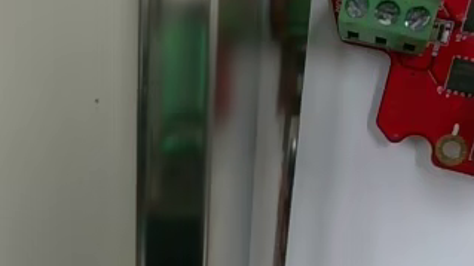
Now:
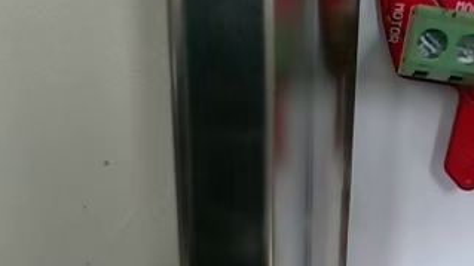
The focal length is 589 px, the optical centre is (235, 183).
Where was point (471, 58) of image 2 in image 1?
[389, 21]
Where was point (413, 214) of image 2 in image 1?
[351, 162]
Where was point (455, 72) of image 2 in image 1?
[376, 32]
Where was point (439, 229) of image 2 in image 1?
[372, 177]
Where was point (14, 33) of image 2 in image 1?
out of view
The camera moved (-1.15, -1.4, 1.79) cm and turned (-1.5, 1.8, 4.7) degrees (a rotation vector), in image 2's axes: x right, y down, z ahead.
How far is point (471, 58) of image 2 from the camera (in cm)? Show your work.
In image 1: (389, 21)
Lens distortion: small
Corrected for the turn = (389, 21) rotated by (1.5, -1.8, -4.7) degrees = (356, -6)
Shift in x = 356 − 471 = -115 px
Pixels from centre = 356 − 235 = 121 px
Depth = (focal length × move right − pixels from centre × move ahead) / shift = (589 × (-1.15) − 121 × 1.79) / (-115) = (-677.35 − 216.59) / (-115) = -893.94 / (-115) = 7.8 cm
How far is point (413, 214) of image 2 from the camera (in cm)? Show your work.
In image 1: (351, 162)
Lens distortion: small
Corrected for the turn = (351, 162) rotated by (1.5, -1.8, -4.7) degrees = (329, 138)
Shift in x = 329 − 413 = -84 px
Pixels from centre = 329 − 235 = 94 px
Depth = (focal length × move right − pixels from centre × move ahead) / shift = (589 × (-1.15) − 94 × 1.79) / (-84) = (-677.35 − 168.26) / (-84) = -845.61 / (-84) = 10.1 cm
